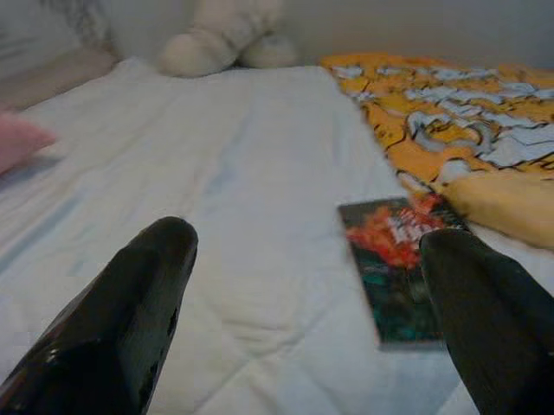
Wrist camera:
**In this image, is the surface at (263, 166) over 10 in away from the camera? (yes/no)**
Yes

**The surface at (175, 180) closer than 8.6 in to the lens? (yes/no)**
No

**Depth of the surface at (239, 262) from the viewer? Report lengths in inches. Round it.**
Depth: 14 in.

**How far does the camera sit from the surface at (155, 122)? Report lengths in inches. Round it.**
Maybe 29 in.

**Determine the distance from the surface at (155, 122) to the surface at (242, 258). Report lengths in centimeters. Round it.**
Roughly 48 cm in a straight line.

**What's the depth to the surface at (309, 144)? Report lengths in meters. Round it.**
Approximately 0.63 m.

